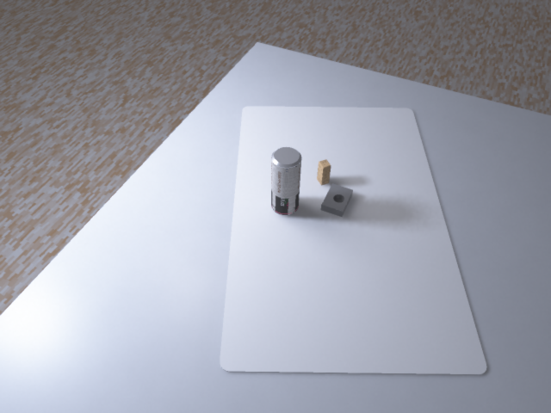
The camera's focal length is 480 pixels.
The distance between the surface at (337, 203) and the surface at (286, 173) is 0.14 m.
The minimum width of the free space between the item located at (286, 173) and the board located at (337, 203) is 0.04 m.
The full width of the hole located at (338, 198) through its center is 0.02 m.
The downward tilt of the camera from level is 48°.
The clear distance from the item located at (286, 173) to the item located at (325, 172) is 0.07 m.
